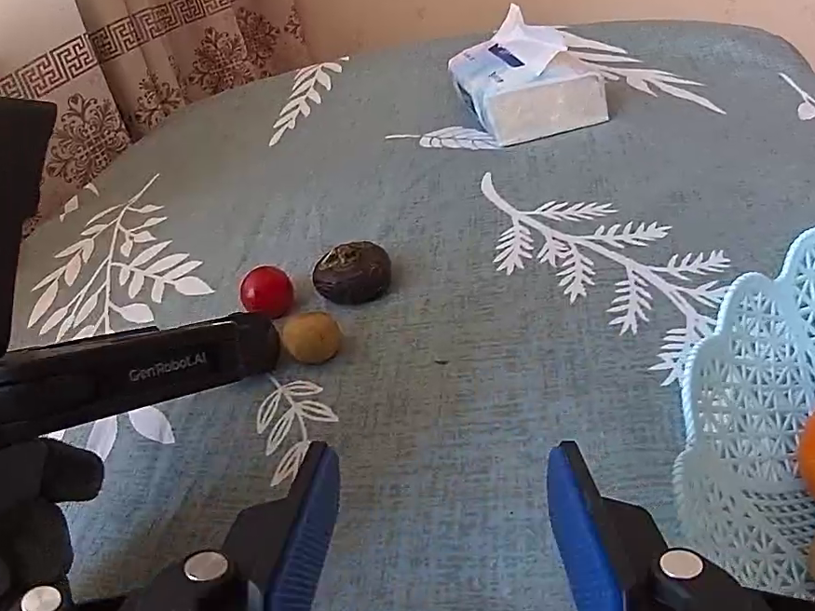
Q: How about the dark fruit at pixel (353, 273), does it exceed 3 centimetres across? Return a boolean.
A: True
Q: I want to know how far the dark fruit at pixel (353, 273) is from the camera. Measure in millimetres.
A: Roughly 292 millimetres.
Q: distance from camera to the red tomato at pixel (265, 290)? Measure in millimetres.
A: Roughly 298 millimetres.
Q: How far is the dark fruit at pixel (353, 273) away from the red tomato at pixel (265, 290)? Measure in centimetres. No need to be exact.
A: Roughly 5 centimetres.
